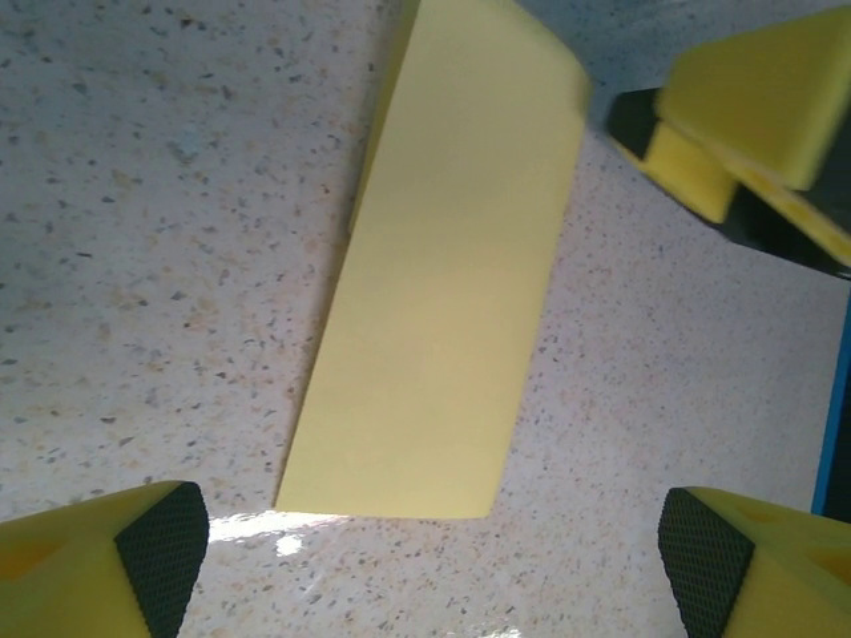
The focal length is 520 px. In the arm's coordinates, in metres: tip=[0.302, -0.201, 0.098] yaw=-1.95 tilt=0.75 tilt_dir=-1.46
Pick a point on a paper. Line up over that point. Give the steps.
Paper: at (412, 402)
Spot straight below the gripper: (253, 396)
Error right in the picture ≈ 0.062 m
Error up in the picture ≈ -0.014 m
Picture right, in the arm's axes = (cos(yaw), sin(yaw)) = (cos(-1.95), sin(-1.95)) = (-0.370, -0.929)
Picture up, in the arm's axes = (-sin(yaw), cos(yaw)) = (0.929, -0.370)
Move = error right × picture right + error up × picture up = 0.062 × (-0.370, -0.929) + (-0.014) × (0.929, -0.370) = (-0.036, -0.052) m
Goal = tip + move = (0.302, -0.201) + (-0.036, -0.052) = (0.266, -0.253) m
Distance to move = √((-0.036)² + (-0.052)²) = 0.063 m
Lined up before the move (within 0.02 m)? 0.063 ≥ 0.02, so no
